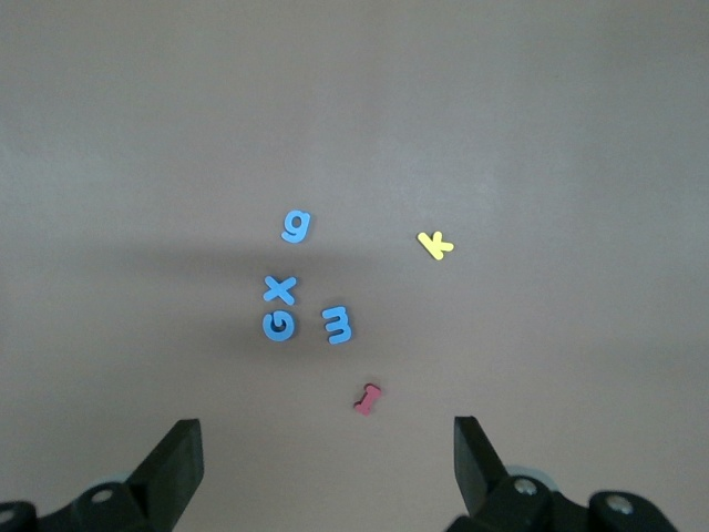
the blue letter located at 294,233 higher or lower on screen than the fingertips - Higher.
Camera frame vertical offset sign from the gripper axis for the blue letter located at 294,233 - Up.
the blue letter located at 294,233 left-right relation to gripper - Left.
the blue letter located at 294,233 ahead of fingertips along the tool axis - 27.1 centimetres.
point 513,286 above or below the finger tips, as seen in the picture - Above.
